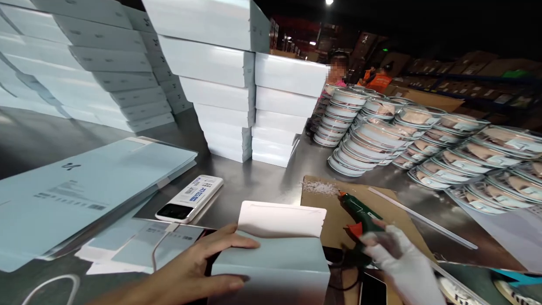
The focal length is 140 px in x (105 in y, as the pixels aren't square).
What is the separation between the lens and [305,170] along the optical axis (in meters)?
0.70

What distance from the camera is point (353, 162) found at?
0.46 metres

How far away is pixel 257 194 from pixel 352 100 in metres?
0.61

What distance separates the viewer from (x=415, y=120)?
0.38m

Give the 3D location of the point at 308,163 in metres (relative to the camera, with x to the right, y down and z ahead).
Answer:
(0.199, 0.078, 0.707)

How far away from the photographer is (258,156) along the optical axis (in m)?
0.68

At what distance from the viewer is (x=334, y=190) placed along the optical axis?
1.384 feet

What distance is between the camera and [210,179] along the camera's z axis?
41.5 centimetres

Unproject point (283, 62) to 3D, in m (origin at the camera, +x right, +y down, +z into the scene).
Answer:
(0.024, -0.211, 0.248)

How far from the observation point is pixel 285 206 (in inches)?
8.63

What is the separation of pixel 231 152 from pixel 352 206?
436mm

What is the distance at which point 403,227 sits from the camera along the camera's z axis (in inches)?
12.65

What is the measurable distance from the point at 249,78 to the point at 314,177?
1.356 feet

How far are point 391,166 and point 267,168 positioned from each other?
0.61 m

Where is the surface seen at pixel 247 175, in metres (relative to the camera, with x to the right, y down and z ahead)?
(-0.088, 0.118, 0.563)

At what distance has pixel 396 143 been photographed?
0.35 m

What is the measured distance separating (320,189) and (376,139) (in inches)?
10.45

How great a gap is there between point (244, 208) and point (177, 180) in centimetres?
33.2
